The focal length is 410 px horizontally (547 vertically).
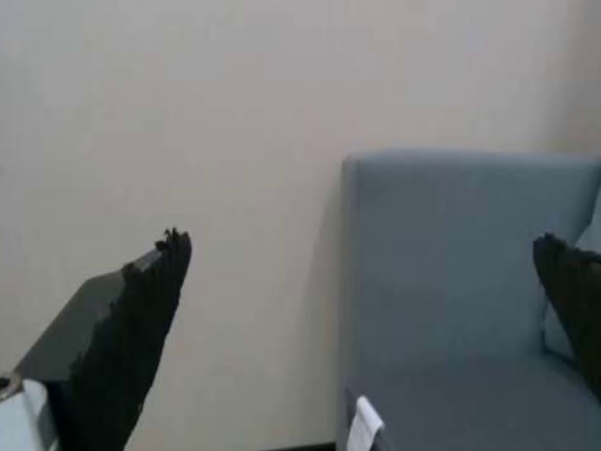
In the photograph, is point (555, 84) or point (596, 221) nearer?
point (596, 221)

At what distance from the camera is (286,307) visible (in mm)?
920

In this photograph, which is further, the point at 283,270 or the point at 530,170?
the point at 283,270

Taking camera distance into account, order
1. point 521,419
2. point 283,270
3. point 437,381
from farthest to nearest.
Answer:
point 283,270 → point 437,381 → point 521,419

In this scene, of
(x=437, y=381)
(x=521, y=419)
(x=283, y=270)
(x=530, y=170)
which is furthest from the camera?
(x=283, y=270)

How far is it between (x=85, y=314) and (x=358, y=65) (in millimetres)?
865

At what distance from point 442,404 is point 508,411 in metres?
0.09

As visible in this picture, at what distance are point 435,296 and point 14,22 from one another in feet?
2.83

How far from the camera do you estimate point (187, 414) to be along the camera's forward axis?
908mm

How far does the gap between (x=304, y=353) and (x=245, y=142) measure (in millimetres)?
379

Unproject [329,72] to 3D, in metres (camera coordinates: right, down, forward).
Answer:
(0.064, -0.245, 0.883)

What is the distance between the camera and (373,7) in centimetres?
88.3

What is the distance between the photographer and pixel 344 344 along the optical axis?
0.83m

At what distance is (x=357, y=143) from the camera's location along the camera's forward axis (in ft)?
2.98

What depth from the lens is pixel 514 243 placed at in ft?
2.55

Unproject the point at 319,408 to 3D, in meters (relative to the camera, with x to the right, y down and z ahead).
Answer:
(0.046, 0.325, 0.958)

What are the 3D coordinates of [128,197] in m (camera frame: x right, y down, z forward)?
(-0.343, -0.041, 0.848)

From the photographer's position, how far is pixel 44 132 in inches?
32.02

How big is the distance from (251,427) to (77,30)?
2.312 ft

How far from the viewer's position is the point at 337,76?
0.89 m

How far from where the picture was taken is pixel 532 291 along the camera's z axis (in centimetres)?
78.2

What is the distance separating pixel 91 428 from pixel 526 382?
71.3 centimetres

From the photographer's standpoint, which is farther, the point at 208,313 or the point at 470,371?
the point at 208,313
